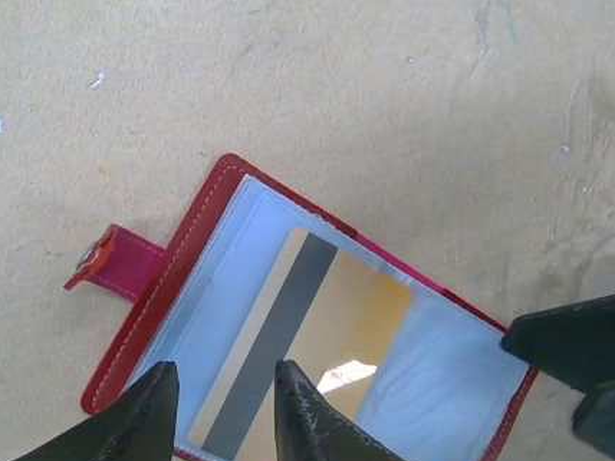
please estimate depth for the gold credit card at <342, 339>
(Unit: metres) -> 0.204
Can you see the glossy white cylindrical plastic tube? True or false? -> false
